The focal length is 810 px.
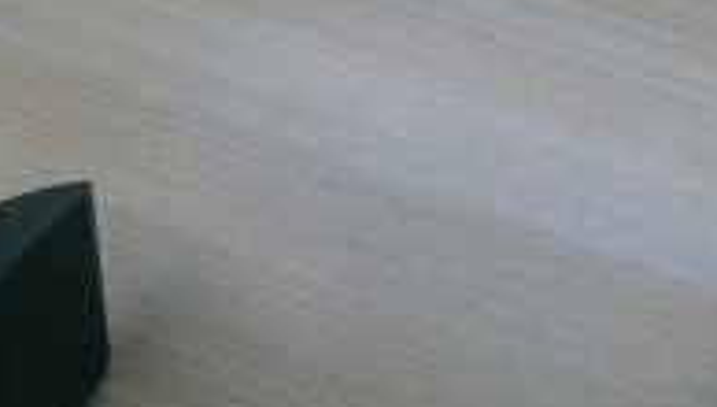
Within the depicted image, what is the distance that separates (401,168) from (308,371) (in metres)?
0.022

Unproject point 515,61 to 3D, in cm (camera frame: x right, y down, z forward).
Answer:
(1.7, -1.5, 8.5)

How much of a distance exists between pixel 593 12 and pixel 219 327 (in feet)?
0.171

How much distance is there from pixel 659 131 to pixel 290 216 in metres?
0.038

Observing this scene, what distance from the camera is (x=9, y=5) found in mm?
91

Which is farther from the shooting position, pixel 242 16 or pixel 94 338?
pixel 242 16

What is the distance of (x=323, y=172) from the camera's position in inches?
3.14

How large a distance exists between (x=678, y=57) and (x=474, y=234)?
31mm

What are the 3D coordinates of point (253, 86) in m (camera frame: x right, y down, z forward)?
(-0.011, -0.012, 0.085)

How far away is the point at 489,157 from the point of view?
3.14 inches

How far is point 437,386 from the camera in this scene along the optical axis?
7.0cm

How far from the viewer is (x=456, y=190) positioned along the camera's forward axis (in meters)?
0.078

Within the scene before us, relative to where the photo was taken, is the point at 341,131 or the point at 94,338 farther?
the point at 341,131

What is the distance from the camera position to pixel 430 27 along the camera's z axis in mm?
87

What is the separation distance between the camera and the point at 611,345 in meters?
0.071

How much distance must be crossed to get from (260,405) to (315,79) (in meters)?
0.034

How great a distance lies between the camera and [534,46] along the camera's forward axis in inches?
3.37

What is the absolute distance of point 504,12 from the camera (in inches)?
3.46

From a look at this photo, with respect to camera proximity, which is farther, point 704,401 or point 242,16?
point 242,16

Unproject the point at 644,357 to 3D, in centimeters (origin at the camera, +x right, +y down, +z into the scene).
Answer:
(2.5, 1.3, 7.0)
